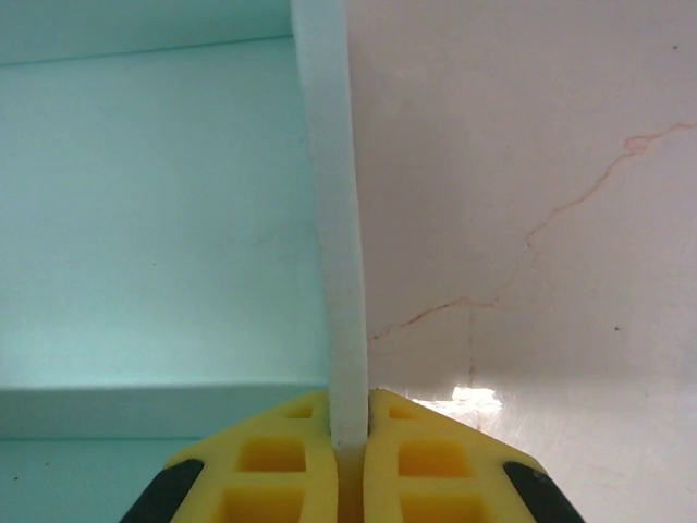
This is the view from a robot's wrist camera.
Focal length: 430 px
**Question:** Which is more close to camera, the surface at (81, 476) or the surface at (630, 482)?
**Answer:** the surface at (630, 482)

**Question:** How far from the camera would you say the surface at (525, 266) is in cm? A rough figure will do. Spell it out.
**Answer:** ten centimetres

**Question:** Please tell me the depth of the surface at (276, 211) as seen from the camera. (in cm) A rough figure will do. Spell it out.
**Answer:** twelve centimetres

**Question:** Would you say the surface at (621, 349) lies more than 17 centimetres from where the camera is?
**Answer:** no

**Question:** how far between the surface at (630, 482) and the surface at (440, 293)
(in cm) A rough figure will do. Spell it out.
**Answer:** seven centimetres

